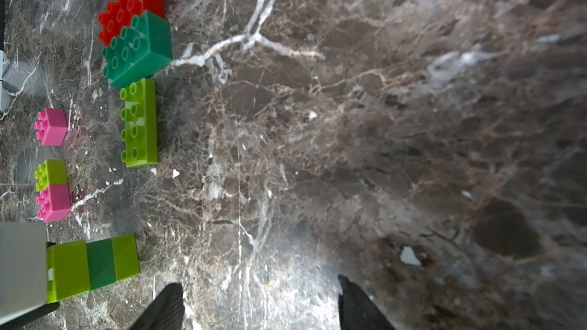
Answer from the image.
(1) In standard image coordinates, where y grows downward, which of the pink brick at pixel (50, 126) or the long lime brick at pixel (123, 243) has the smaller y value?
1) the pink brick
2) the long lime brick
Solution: 1
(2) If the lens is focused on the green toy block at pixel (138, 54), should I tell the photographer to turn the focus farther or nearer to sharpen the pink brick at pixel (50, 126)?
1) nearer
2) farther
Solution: 2
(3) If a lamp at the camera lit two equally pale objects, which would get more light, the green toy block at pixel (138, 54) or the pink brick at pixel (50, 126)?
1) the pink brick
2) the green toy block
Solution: 2
